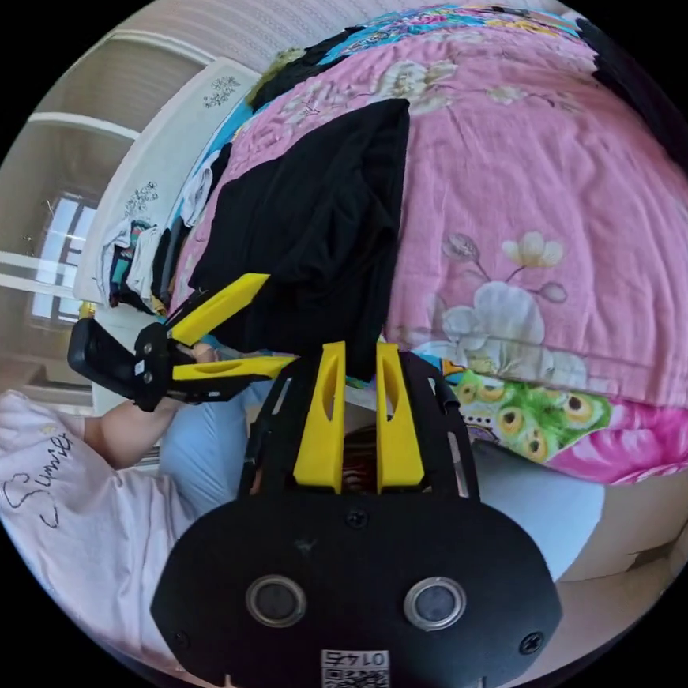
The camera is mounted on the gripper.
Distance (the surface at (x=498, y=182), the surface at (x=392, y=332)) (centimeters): 17.4
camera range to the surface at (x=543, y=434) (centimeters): 13.3
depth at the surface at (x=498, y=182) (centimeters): 13.8
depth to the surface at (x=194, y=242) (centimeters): 60.1
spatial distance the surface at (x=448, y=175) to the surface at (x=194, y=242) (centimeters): 75.7
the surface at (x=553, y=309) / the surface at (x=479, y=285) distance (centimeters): 6.2
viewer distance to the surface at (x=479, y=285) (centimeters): 15.1
